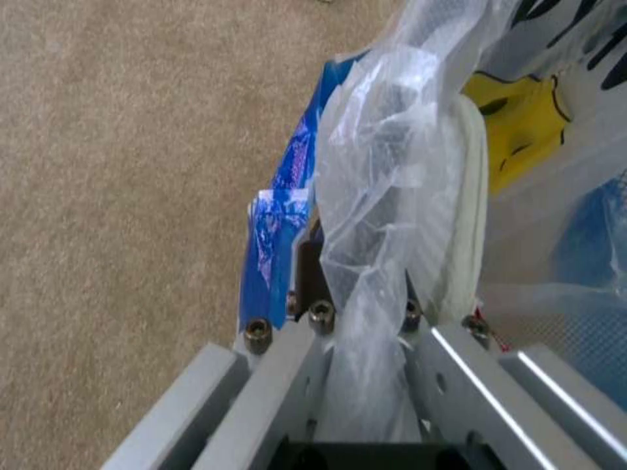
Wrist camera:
**Question:** How far from the camera would you say the spot at pixel 167,40 is?
**Answer:** 434 mm

**Question:** How far is the spot at pixel 490,84 located from the spot at pixel 230,262?
**Answer:** 283 mm

**Question:** I want the one farther from the camera, the spot at pixel 230,262 or the spot at pixel 490,84.
**Answer:** the spot at pixel 230,262

**Question:** Between the spot at pixel 30,354 and the spot at pixel 225,356, what's the distance?
**Answer:** 339 mm

**Question:** How much is the distance from the spot at pixel 167,40 to the spot at pixel 268,136?
**Answer:** 176 mm

**Question:** How far does the spot at pixel 30,354 lie from the point of view of this shot?
**Answer:** 304 mm

**Question:** Which is further into the scene, the spot at pixel 225,356 or the spot at pixel 268,136?
**Answer:** the spot at pixel 268,136

**Question:** How much distance separates the camera from the spot at pixel 548,83?
**Answer:** 158 mm

